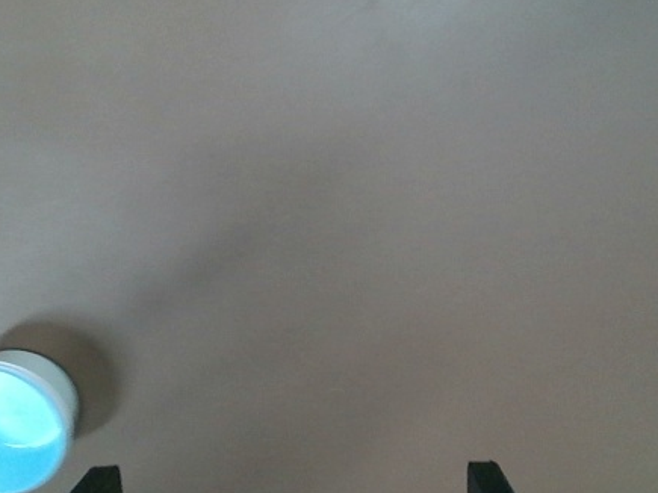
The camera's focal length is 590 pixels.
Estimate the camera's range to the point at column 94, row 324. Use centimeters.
51.4 cm
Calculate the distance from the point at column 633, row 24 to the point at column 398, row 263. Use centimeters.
26.0 cm
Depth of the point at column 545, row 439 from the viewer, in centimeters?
55.6 cm
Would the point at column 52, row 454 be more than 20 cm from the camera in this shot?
yes
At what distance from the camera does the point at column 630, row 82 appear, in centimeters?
45.8 cm
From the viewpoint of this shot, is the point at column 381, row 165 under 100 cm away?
yes
